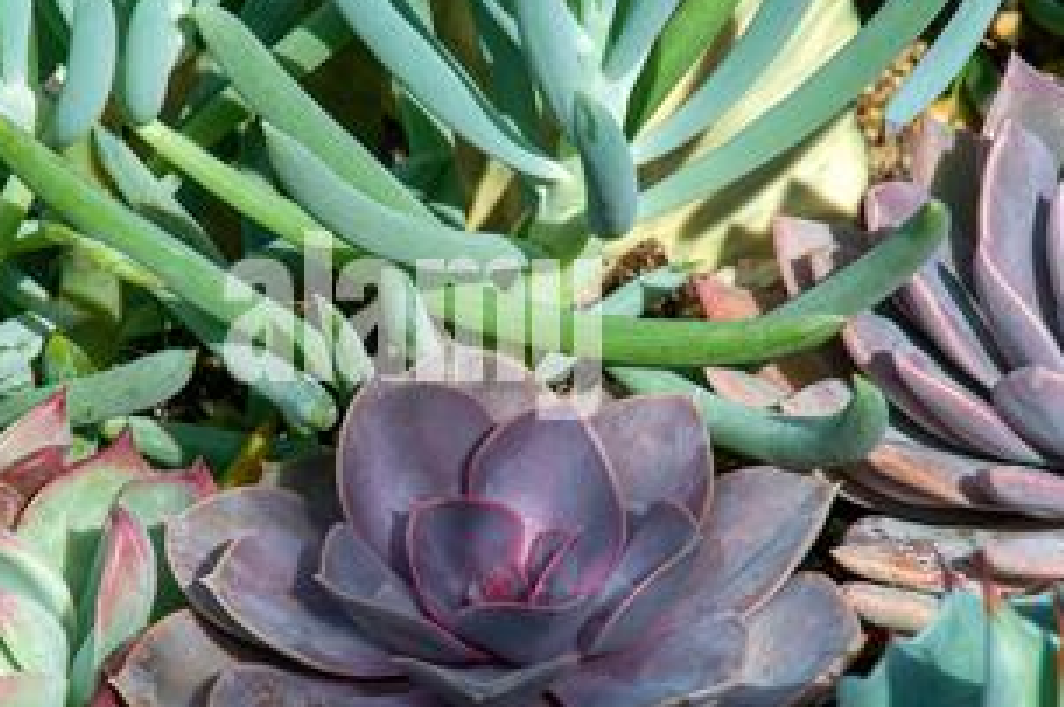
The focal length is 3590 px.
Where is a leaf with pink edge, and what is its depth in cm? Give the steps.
Position in the image: (113, 600)
Edges: (82, 705), (138, 516)
Size in pixels = √((138 − 82)² + (705 − 516)²) = 197 px
Actual size ≈ 3.9 cm
Distance from the camera = focal length × actual size / size in pixels = 3590 × 3.9 / 197 = 71.1 cm
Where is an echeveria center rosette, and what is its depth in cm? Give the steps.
Position in the image: (495, 610)
Edges: (131, 652), (831, 582)
Size in pixels = √((831 − 131)² + (652 − 582)²) = 703 px
Actual size ≈ 13.9 cm
Distance from the camera = focal length × actual size / size in pixels = 3590 × 13.9 / 703 = 71.0 cm
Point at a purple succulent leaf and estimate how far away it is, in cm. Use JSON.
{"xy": [974, 484], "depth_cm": 74.9}
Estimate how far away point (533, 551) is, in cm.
71.9
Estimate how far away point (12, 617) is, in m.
0.72
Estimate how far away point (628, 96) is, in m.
0.79
